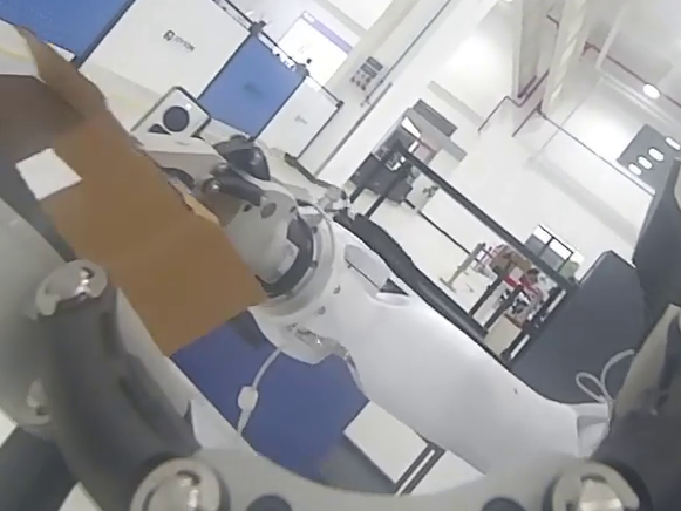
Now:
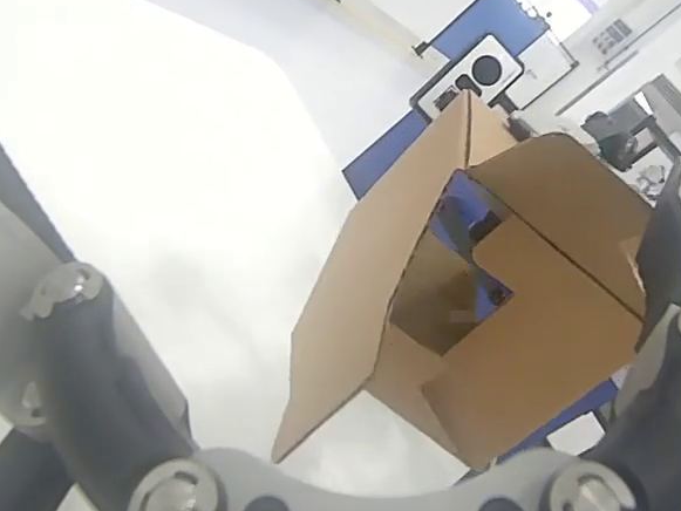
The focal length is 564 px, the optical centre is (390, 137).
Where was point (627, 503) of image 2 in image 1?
on the gripper
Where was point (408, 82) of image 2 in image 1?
hidden
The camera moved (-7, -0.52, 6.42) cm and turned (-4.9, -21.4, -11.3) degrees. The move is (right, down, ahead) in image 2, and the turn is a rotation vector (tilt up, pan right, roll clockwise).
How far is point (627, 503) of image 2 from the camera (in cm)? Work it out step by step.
In image 1: it moves with the camera, so can't triangulate
Depth: about 5.8 cm
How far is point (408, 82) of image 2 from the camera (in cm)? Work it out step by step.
In image 1: hidden, so can't triangulate
Depth: about 448.3 cm
